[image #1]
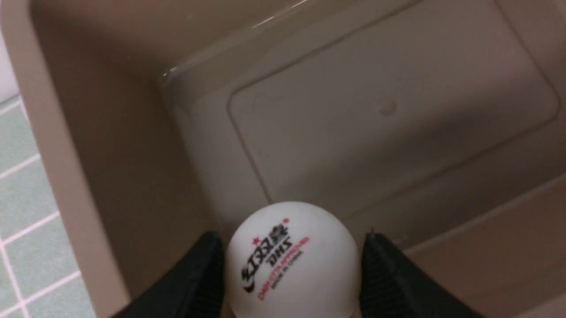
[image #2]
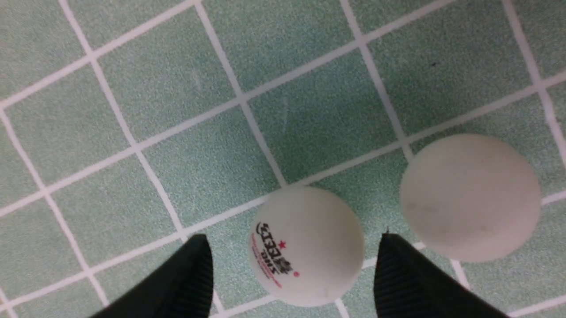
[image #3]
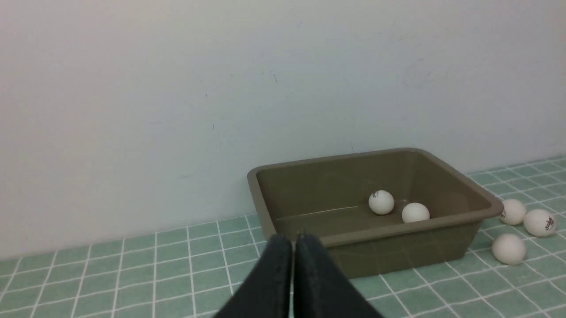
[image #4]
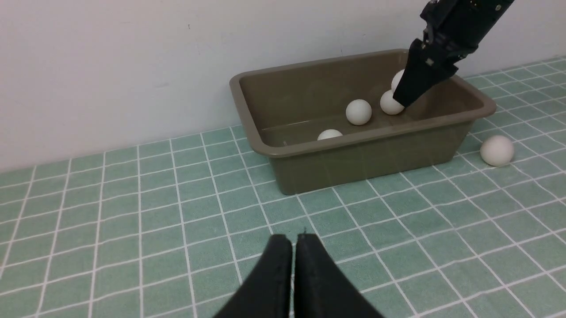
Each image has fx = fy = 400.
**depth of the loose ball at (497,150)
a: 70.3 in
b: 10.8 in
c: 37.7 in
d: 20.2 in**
d: 20.2 in

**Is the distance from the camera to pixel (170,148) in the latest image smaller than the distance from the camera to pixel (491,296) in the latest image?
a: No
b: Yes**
a: No

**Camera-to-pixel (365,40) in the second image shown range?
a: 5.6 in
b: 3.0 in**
a: 5.6 in

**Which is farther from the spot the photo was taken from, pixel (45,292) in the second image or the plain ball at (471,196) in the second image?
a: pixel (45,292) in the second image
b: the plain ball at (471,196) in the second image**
a: pixel (45,292) in the second image

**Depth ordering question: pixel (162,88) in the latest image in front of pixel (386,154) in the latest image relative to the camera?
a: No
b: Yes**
a: No

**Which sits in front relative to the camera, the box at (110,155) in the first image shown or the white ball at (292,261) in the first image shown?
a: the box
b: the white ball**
b: the white ball

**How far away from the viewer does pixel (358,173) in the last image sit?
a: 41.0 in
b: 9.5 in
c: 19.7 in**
c: 19.7 in

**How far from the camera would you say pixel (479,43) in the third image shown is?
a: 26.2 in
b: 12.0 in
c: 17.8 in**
a: 26.2 in

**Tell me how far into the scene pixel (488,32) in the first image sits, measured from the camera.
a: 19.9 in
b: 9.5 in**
b: 9.5 in

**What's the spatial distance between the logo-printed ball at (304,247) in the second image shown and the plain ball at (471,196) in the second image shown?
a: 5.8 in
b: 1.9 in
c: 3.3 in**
b: 1.9 in

